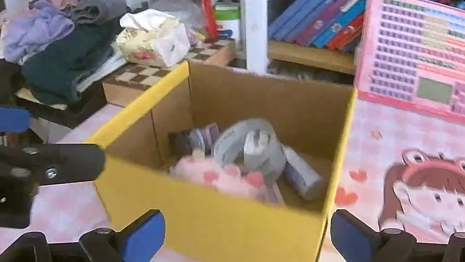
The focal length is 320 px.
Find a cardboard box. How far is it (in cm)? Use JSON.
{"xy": [270, 243], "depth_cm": 25.4}
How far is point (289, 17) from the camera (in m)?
0.68
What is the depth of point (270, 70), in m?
0.72
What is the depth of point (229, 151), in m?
0.41
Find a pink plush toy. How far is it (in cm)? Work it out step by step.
Pixel: (203, 170)
Opposite edges: (179, 161), (266, 192)
Size in the image = sqrt((266 - 179)**2 + (192 - 161)**2) = 92 px
Real size ~ 9.9 cm
Distance = focal length * real size / size in the image = 320 * 9.9 / 92 = 34.4 cm
